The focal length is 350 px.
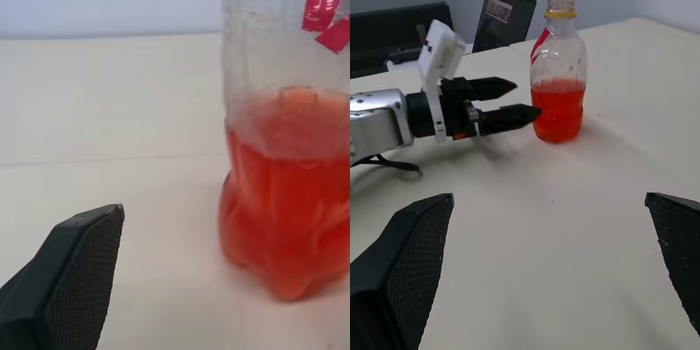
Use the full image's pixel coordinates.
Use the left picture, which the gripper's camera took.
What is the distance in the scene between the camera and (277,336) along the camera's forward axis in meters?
0.12

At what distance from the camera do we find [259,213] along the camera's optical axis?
12.9cm

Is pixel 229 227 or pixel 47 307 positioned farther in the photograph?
pixel 229 227

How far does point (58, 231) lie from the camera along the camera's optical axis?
0.08 metres

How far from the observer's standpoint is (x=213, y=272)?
5.57 inches

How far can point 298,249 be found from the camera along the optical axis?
0.12m

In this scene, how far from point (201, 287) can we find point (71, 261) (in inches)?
3.04

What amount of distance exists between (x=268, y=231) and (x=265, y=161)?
28 mm

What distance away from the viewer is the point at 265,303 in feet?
0.42

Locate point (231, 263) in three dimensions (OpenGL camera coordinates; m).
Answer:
(0.024, -0.039, -0.146)

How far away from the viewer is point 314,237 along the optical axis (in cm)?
11.6

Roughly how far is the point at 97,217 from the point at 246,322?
7.1 centimetres

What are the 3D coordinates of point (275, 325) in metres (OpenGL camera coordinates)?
(0.036, -0.055, -0.119)

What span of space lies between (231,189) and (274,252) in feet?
0.10

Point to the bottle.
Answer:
(310, 140)

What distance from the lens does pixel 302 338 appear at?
113mm
